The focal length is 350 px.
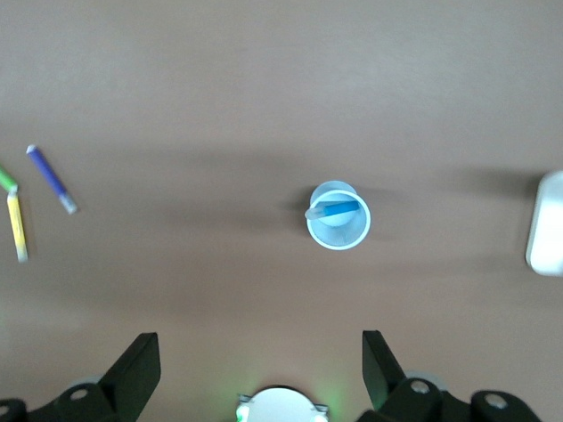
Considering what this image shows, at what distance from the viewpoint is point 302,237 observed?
1.987ft

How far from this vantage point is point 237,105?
0.55m

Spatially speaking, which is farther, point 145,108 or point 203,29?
point 145,108

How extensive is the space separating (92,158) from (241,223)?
0.29 metres

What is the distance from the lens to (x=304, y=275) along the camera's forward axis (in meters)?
0.63

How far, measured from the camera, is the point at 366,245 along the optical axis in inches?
23.47

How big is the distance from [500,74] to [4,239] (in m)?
0.93

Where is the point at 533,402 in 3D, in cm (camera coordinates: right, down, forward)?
(47.8, 36.5, 64.7)

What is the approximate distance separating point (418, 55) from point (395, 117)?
0.09 meters

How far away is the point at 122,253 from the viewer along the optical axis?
65.8cm

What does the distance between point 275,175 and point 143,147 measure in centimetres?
23.3

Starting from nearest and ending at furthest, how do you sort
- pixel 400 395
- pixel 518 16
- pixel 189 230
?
pixel 400 395 < pixel 518 16 < pixel 189 230

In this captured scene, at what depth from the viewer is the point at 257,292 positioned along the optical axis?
2.126 feet

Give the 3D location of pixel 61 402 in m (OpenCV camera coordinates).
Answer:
(-0.065, 0.056, 0.101)

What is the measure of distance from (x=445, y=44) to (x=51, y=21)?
2.011ft

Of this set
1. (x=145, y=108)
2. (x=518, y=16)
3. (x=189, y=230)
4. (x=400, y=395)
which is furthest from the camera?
(x=189, y=230)

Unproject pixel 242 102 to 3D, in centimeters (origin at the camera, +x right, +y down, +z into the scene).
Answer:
(-6.2, -17.3, 55.2)

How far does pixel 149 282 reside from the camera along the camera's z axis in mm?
670

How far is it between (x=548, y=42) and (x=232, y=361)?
0.76m

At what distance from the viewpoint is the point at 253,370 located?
2.302 feet

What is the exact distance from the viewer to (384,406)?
9.4cm

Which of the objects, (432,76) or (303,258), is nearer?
(432,76)

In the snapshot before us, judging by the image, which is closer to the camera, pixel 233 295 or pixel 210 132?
pixel 210 132
